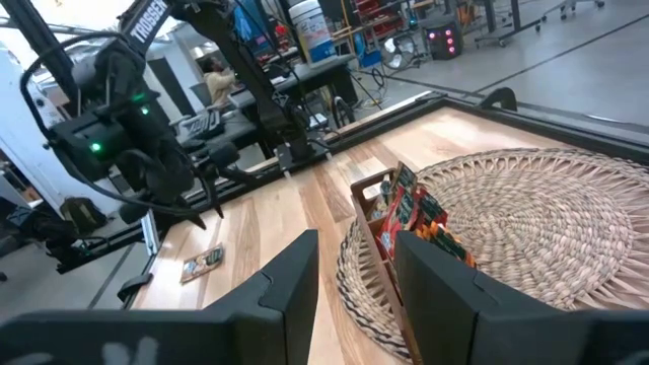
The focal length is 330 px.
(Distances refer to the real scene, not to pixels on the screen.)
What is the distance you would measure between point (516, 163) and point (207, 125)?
1.089m

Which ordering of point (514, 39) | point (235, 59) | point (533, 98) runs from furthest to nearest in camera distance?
point (514, 39) > point (533, 98) > point (235, 59)

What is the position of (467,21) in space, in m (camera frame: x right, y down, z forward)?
(2.074, -2.363, 4.740)

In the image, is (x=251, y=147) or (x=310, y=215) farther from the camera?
(x=251, y=147)

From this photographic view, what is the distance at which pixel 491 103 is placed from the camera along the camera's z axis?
64.6cm

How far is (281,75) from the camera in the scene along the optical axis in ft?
3.767

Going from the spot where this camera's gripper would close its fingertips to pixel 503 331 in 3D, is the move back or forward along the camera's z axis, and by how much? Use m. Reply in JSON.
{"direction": "back", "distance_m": 0.057}

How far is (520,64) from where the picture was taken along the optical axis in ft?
11.212

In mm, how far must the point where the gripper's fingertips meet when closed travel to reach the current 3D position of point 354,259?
327

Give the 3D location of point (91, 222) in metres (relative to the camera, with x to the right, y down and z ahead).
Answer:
(-2.598, 0.423, 3.628)

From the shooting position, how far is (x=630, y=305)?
0.836 ft

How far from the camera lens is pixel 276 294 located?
0.064m

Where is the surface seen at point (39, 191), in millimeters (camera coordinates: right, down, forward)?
(-3038, 70, 3456)

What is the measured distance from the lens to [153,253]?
0.678 m

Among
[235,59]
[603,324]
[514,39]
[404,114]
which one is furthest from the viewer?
[514,39]

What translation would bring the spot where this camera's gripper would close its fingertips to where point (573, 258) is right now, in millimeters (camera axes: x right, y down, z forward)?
(223, 51, 198)

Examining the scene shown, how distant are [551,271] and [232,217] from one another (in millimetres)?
559

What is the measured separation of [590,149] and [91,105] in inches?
25.52

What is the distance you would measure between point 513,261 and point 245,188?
59.6cm

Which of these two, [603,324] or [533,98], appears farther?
[533,98]

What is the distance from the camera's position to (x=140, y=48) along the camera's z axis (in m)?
0.450

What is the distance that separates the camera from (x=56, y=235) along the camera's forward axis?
0.745 metres

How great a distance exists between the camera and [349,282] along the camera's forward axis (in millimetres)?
391

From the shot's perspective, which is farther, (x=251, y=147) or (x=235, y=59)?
(x=251, y=147)

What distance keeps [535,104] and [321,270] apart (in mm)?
2863

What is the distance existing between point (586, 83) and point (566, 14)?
255.1 cm

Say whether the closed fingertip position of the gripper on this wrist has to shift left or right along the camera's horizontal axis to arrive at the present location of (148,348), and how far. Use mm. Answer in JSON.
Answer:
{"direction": "left", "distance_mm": 31}
